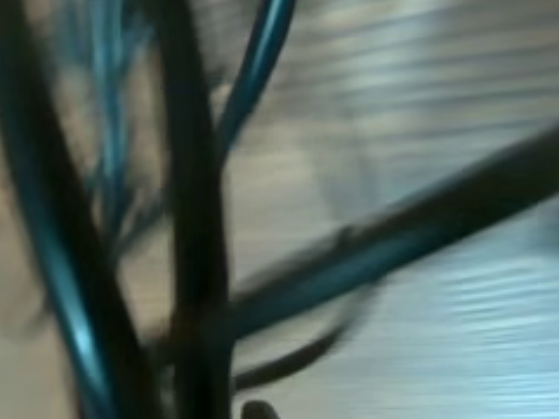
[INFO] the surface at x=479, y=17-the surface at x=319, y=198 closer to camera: surface at x=479, y=17
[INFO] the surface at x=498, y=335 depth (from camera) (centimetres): 26.5
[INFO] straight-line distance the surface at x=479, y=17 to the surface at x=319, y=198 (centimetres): 8.1
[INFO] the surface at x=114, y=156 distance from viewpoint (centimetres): 27.7
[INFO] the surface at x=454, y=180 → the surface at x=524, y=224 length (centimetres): 2.6
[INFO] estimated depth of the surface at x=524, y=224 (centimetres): 24.6
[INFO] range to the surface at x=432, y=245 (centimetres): 25.9
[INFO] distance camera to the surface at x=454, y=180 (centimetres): 24.7
